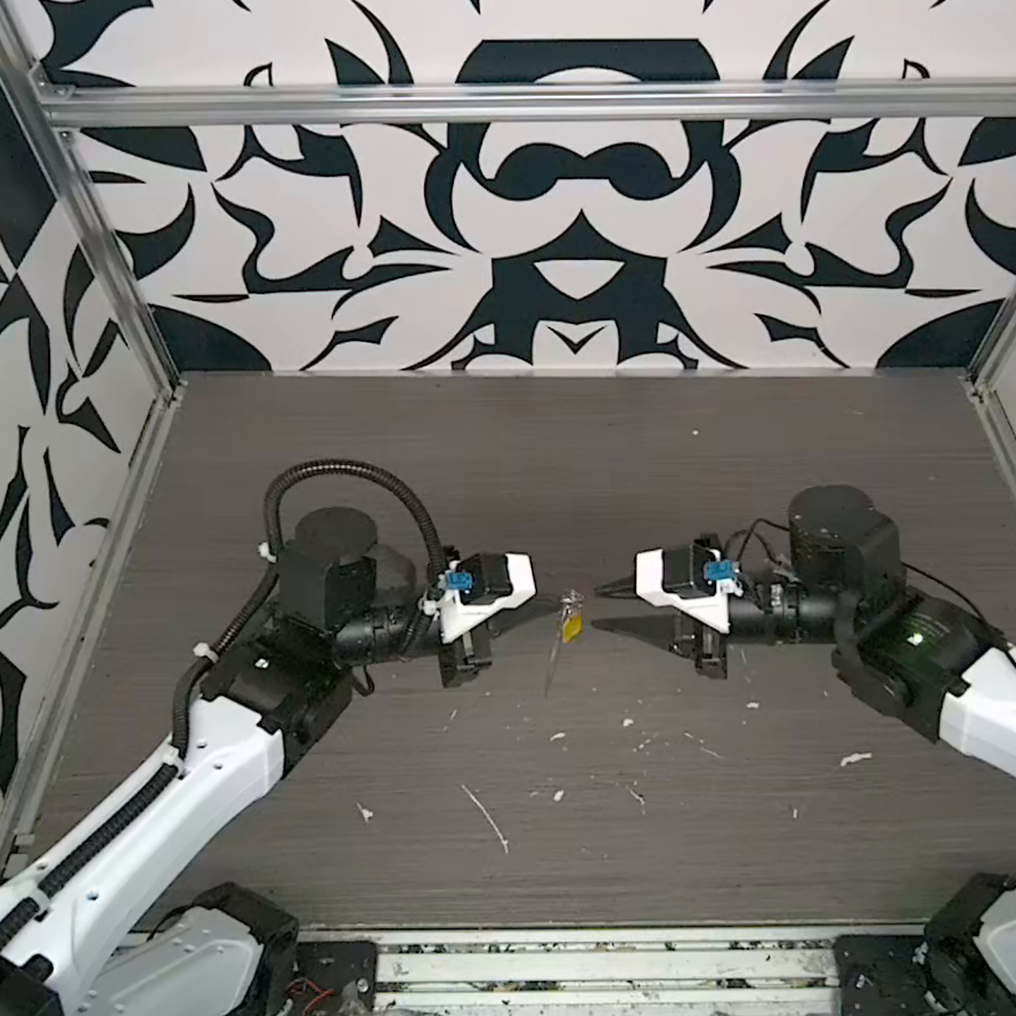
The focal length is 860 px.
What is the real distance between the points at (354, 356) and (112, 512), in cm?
38.5
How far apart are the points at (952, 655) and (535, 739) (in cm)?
46.9
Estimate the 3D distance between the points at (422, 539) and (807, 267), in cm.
78.0
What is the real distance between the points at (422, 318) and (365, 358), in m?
0.115
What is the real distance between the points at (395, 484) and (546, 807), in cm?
46.3
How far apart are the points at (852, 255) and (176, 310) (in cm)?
91.6
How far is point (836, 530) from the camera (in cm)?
56.5
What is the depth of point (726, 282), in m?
1.164
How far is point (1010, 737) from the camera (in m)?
0.513
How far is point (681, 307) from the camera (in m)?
1.195
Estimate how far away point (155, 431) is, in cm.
123.1
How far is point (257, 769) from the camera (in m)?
0.545
